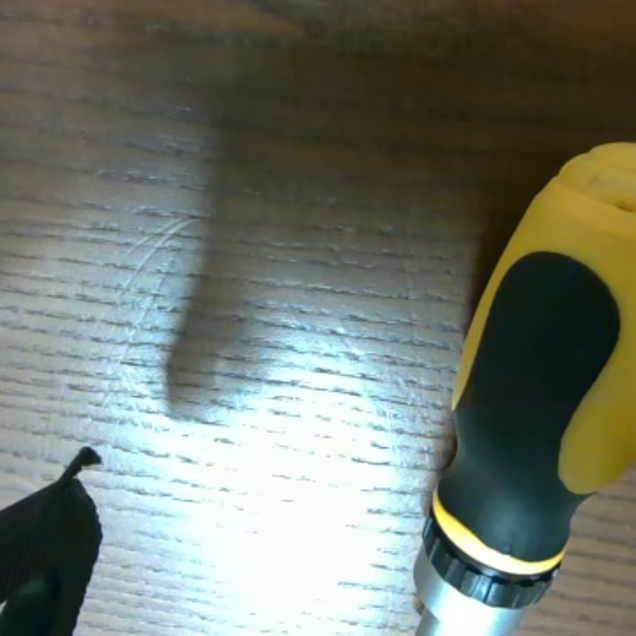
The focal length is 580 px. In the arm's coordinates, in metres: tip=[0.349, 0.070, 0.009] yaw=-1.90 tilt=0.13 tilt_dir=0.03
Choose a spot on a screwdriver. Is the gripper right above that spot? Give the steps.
Screwdriver: at (601, 281)
Spot straight below the gripper: (370, 457)
Offset right in the image ≈ 0.030 m
Offset up in the image ≈ 0.044 m
Image right, in the arm's axes = (cos(yaw), sin(yaw)) = (cos(-1.90), sin(-1.90)) = (-0.323, -0.946)
Image up, in the arm's axes = (-sin(yaw), cos(yaw)) = (0.946, -0.323)
Move = offset right × image right + offset up × image up = 0.030 × (-0.323, -0.946) + 0.044 × (0.946, -0.323) = (0.032, -0.043) m
Target = tip + move = (0.349, 0.070) + (0.032, -0.043) = (0.381, 0.027) m
Length of the move = √(0.032² + (-0.043)²) = 0.054 m
Lined up (within 0.02 m)? 0.054 ≥ 0.02, so no
